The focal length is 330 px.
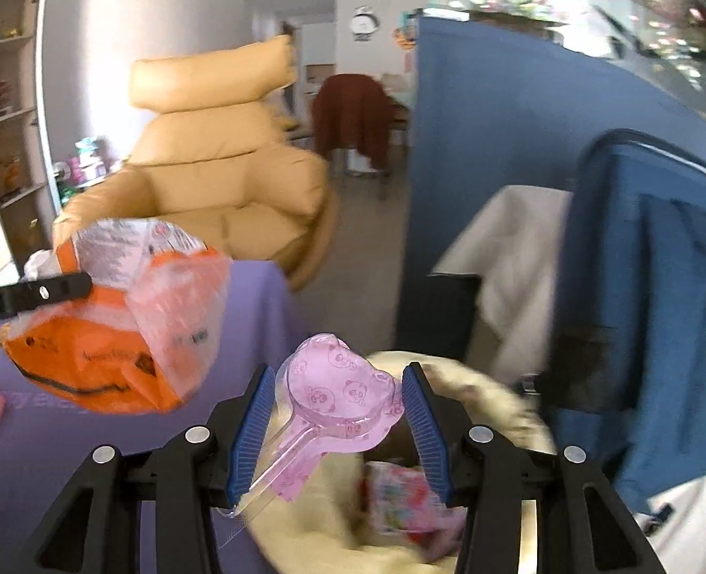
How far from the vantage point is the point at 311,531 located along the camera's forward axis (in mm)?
158

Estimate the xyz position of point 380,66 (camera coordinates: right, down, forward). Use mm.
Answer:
(385, -2865, 3592)

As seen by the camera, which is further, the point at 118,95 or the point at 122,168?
the point at 118,95

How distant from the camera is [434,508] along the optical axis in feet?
0.842

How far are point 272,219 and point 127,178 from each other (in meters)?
0.530

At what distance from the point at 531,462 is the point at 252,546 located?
0.728 ft

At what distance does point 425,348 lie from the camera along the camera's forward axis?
72.5cm

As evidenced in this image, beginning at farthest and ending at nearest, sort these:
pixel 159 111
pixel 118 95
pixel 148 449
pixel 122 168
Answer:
pixel 118 95
pixel 159 111
pixel 122 168
pixel 148 449

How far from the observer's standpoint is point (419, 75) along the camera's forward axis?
0.435 meters

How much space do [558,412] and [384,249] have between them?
155.3 centimetres

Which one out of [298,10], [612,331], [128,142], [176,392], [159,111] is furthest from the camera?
[298,10]

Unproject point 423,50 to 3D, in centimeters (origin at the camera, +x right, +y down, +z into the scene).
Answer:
(11.4, -36.7, 41.0)

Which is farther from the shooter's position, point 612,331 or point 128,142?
point 128,142

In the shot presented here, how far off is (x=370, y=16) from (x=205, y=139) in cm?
384.4

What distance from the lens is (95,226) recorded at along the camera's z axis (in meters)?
0.180

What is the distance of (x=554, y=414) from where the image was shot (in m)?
0.226

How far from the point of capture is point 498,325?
1.359ft

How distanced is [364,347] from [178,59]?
127.8cm

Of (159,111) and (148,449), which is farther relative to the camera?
(159,111)

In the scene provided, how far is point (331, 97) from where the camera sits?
1851 mm

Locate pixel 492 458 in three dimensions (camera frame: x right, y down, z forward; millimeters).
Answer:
(34, 41, 67)

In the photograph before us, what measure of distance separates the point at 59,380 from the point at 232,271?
37.0 cm

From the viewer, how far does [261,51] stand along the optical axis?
0.934 metres
